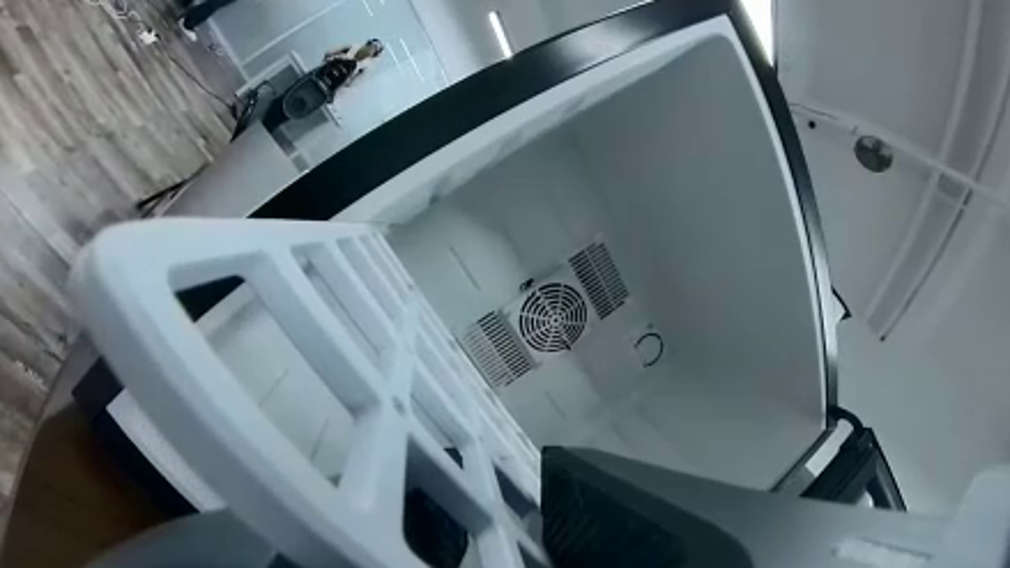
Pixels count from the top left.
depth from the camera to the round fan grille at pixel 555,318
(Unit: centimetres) 39.1 cm
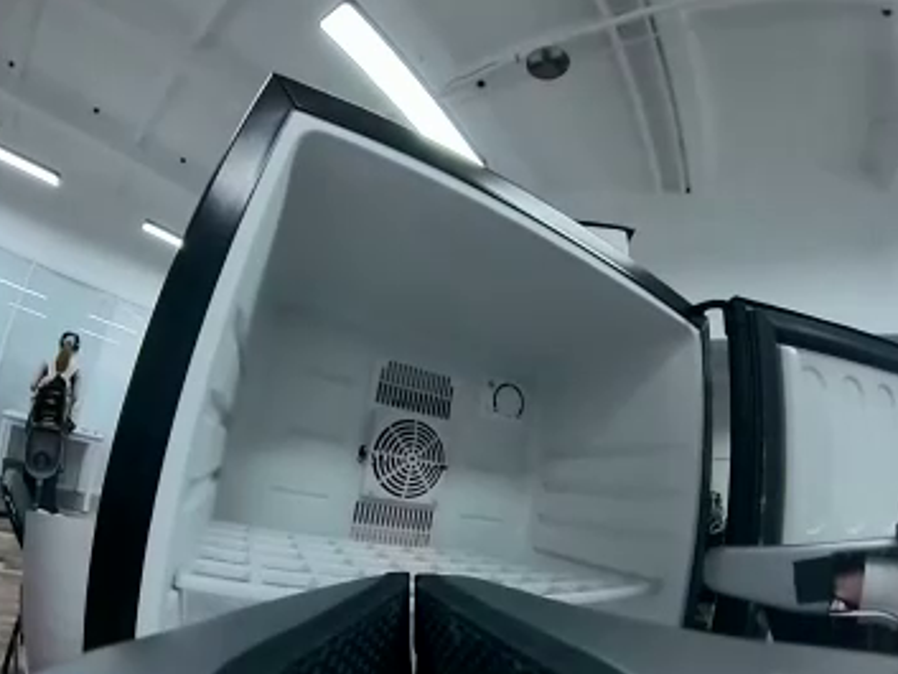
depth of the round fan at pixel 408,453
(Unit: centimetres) 39.5 cm
